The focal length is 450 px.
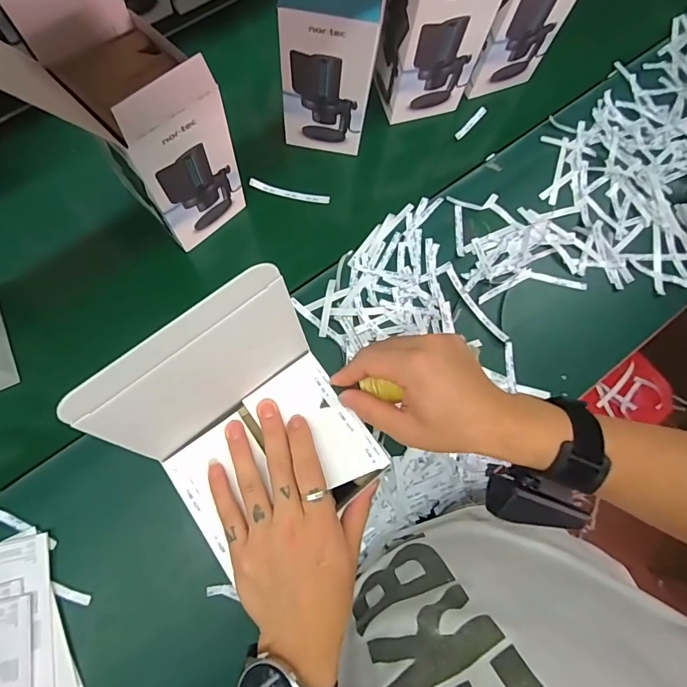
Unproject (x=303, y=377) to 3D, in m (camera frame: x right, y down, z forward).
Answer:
(-0.035, 0.026, 0.369)

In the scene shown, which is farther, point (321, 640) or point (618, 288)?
point (618, 288)

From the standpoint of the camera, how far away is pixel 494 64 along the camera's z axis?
0.675 metres

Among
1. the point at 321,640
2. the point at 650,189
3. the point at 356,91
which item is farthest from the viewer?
the point at 650,189

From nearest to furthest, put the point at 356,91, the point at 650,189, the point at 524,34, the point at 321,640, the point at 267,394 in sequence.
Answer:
the point at 321,640, the point at 267,394, the point at 356,91, the point at 524,34, the point at 650,189

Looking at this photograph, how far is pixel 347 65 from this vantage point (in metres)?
0.525

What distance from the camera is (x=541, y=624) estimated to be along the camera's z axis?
31.0 centimetres

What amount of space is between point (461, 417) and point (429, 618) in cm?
15.4

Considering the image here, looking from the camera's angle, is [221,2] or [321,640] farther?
[221,2]

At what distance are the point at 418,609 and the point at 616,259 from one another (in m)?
0.572

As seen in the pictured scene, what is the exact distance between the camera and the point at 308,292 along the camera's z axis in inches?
24.70

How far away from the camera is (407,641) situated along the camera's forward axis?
35.2 centimetres

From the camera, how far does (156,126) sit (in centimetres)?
41.1

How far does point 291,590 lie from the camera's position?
313 mm

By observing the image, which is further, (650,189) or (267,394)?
(650,189)

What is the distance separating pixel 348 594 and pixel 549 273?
0.537 meters

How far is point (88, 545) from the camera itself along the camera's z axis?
54.7cm

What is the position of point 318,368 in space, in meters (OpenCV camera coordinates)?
(-0.022, 0.019, 0.370)

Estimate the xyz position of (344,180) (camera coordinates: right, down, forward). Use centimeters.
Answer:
(-0.1, -30.8, 82.2)

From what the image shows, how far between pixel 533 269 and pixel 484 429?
43.0 centimetres

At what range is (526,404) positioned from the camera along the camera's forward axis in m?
0.339

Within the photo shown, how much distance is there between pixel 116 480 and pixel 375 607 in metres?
0.365

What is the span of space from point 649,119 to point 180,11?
798mm
